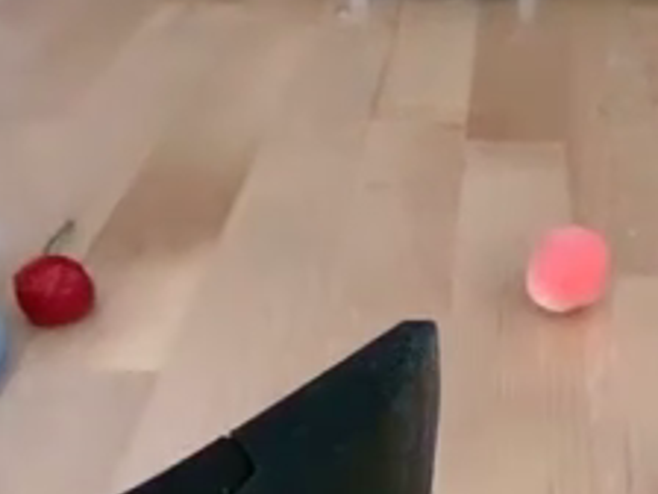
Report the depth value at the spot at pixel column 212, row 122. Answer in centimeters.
Roughly 47.0 cm.

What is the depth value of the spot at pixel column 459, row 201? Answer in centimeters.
It's 40.3 cm away.

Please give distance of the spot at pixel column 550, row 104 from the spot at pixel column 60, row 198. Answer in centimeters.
I'd say 22.8 cm.

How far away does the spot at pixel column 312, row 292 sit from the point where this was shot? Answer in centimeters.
That's 36.3 cm.

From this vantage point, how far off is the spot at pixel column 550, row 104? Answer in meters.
Maybe 0.466 m.

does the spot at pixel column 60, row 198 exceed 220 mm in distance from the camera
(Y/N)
Y

